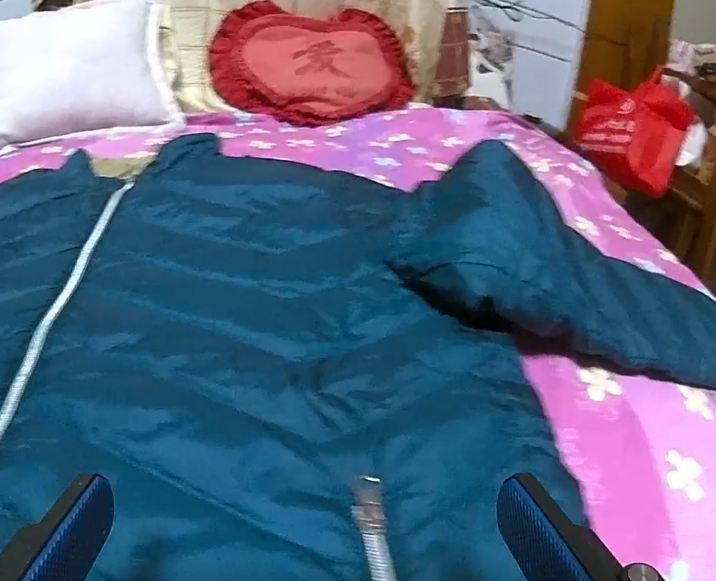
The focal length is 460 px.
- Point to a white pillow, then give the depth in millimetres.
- (65, 66), 637 millimetres
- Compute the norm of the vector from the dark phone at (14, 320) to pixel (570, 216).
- I don't see any dark phone in this image.
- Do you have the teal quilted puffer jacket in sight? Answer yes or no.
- Yes.
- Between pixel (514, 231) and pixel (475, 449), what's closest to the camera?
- It looks like pixel (475, 449) is nearer.
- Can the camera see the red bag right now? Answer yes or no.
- Yes.
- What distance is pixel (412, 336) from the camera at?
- Around 263 millimetres.
